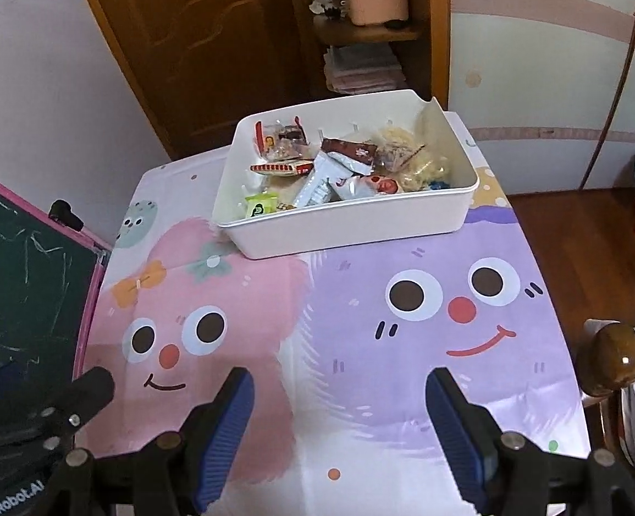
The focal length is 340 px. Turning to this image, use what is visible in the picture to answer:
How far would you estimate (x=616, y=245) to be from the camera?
102.3 centimetres

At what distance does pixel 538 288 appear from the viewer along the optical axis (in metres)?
0.343

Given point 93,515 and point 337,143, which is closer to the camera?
point 93,515

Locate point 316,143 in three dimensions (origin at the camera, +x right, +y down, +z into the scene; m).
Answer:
(-0.004, -0.198, 0.561)

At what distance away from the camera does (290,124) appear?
0.530m

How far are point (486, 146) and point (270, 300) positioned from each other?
1021mm

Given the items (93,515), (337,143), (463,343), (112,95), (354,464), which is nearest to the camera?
(93,515)

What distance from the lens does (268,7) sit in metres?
1.138

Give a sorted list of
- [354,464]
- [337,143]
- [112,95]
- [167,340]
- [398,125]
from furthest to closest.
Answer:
[112,95], [398,125], [337,143], [167,340], [354,464]

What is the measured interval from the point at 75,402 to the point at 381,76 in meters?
1.271

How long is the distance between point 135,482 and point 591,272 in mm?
1442

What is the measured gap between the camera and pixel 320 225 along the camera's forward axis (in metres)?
0.388

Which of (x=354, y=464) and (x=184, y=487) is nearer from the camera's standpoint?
(x=184, y=487)

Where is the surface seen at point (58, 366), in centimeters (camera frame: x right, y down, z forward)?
(-56.4, 21.4, 53.5)

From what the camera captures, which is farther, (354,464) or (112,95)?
(112,95)

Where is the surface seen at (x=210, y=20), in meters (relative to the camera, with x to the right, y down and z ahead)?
(-0.483, -1.046, 1.153)

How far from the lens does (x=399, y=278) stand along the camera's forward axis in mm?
391

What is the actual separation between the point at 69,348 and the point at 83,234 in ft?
0.943

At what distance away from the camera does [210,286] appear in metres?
0.443

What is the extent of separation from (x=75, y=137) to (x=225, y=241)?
40.78 inches

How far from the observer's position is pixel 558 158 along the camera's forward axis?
1.068 meters

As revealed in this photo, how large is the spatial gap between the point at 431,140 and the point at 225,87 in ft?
4.296

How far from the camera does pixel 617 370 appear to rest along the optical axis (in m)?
0.339
